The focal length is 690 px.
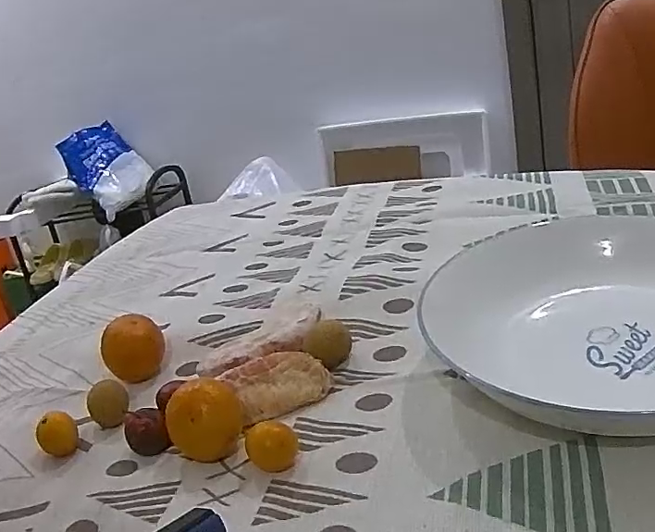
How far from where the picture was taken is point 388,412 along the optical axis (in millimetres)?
333

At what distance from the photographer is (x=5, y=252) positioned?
7.673 ft

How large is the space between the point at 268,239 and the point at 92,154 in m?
1.592

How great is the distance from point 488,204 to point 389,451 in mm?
301

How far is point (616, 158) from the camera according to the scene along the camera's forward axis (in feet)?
2.446

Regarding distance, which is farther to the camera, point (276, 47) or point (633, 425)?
point (276, 47)

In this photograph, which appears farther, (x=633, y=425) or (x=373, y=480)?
(x=373, y=480)

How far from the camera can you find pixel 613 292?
0.381m

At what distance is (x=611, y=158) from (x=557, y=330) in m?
0.464

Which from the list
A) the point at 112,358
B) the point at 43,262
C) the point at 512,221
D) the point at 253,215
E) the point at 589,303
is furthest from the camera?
the point at 43,262

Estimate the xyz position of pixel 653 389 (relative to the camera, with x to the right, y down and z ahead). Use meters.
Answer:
(0.152, 0.056, 0.294)

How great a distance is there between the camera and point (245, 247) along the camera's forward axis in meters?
0.587

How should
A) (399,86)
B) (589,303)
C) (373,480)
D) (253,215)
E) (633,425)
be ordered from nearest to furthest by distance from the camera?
(633,425), (373,480), (589,303), (253,215), (399,86)

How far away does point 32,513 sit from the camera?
0.313m

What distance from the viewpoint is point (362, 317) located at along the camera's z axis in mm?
422

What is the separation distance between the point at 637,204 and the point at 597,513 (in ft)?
1.079

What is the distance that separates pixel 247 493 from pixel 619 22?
0.736 metres

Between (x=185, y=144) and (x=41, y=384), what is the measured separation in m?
1.736

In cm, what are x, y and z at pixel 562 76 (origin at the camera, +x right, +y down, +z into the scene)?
(58.9, -50.6, 167.7)

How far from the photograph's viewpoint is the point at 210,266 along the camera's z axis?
565 millimetres

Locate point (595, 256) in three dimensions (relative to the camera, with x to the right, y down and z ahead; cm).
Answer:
(16.1, -0.8, 39.6)

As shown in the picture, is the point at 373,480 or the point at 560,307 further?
the point at 560,307

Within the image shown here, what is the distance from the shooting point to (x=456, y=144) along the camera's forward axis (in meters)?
1.819
